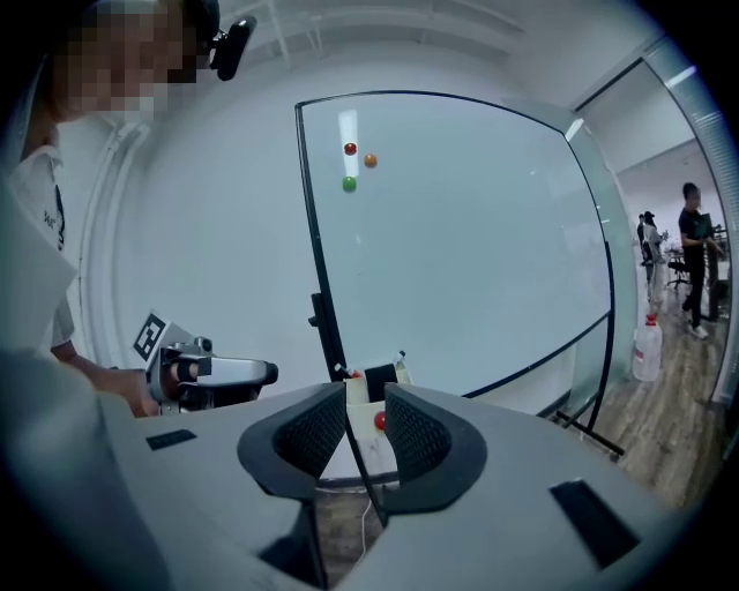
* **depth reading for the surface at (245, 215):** 352 millimeters
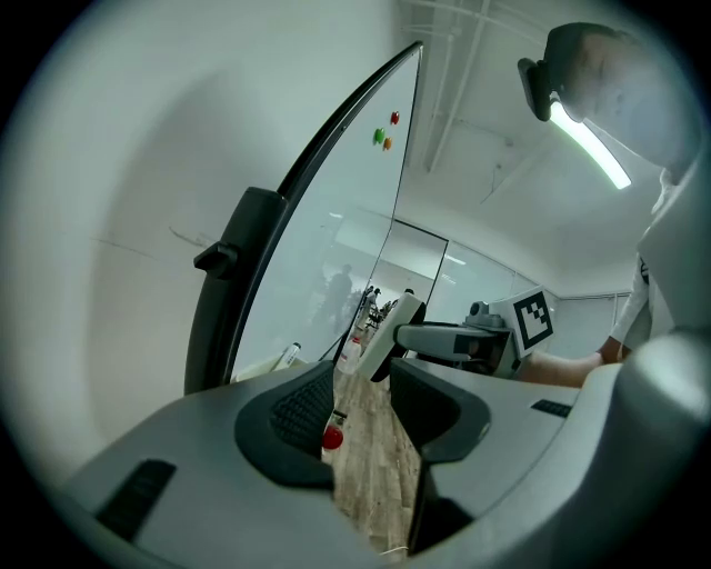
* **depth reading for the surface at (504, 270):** 1957 millimeters
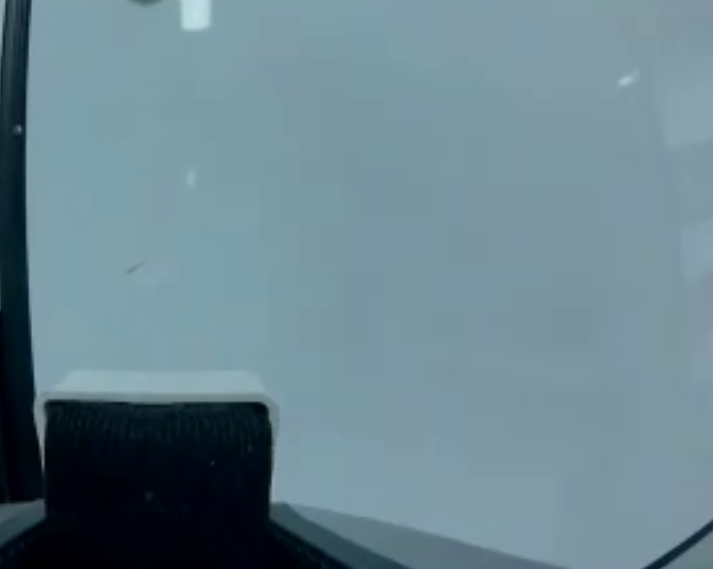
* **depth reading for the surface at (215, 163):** 216 millimeters
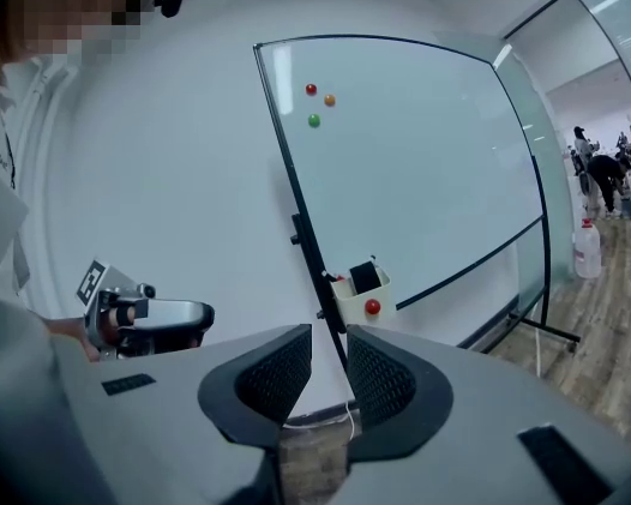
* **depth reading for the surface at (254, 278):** 793 millimeters
